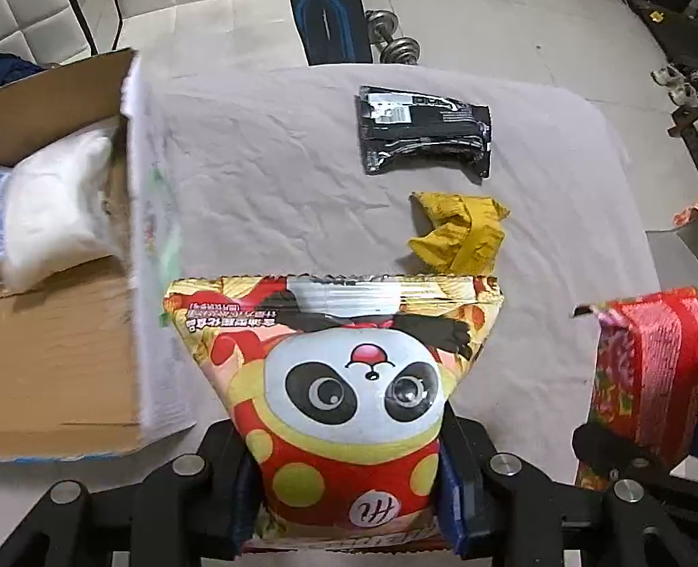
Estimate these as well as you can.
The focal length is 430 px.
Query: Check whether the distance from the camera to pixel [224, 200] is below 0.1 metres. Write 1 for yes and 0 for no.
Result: 0
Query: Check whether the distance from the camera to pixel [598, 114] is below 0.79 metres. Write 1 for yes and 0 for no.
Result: 1
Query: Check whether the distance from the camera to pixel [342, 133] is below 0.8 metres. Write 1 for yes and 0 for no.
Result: 1
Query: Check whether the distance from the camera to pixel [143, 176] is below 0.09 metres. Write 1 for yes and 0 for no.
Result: 0
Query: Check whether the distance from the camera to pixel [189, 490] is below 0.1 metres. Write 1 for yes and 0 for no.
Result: 1
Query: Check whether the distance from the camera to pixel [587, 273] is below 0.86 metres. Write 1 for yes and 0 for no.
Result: 1
